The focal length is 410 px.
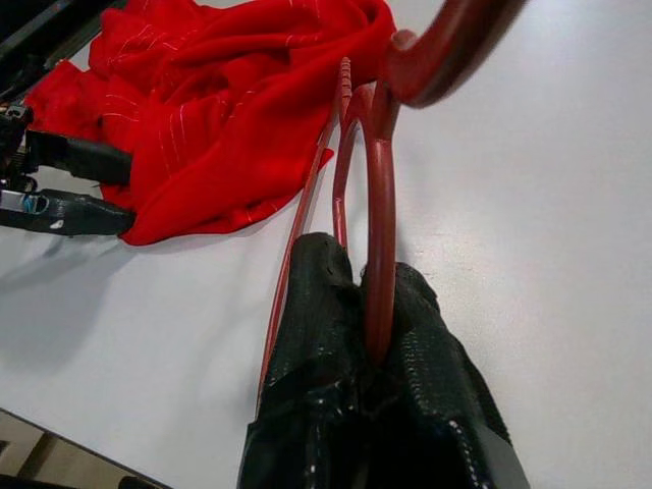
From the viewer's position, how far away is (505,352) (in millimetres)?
133

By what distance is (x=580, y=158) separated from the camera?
168 millimetres

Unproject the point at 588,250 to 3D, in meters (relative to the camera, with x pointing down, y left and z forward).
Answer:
(0.003, -0.092, 0.143)

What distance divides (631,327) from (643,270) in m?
0.021

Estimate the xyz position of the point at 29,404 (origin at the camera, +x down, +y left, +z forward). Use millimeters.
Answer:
(78, 144, 197)

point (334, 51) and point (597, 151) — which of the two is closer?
point (597, 151)

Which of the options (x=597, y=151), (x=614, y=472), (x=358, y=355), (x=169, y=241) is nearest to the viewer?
(x=358, y=355)

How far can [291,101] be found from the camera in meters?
0.226

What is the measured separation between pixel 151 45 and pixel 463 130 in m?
0.261

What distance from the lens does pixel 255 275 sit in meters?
0.193

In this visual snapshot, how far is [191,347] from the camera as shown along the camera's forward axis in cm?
18.1

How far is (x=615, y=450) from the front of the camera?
10.9cm

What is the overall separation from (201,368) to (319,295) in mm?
125

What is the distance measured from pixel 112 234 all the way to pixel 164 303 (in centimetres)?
6.6

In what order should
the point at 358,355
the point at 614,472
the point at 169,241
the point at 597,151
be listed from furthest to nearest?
the point at 169,241, the point at 597,151, the point at 614,472, the point at 358,355

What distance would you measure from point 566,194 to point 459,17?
0.134 metres

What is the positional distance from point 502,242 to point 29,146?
0.263 meters

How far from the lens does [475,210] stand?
0.558 feet

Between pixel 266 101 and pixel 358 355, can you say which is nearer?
pixel 358 355

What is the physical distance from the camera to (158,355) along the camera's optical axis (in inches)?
7.31

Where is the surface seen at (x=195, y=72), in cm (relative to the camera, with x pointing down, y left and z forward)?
(-11.3, 8.8, 27.0)

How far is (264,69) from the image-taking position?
9.88 inches
